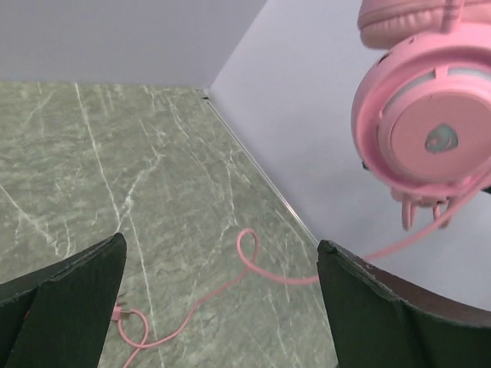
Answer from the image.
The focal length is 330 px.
### With the pink headset at column 429, row 114 as the fixed target, is the earcup at column 387, row 21 moved down or up in the image?
down

### Does steering the gripper right carry it away from the pink headset at column 429, row 114?
nope

### Determine whether the earcup at column 387, row 21 must move left or right to become horizontally centred in the image.
left

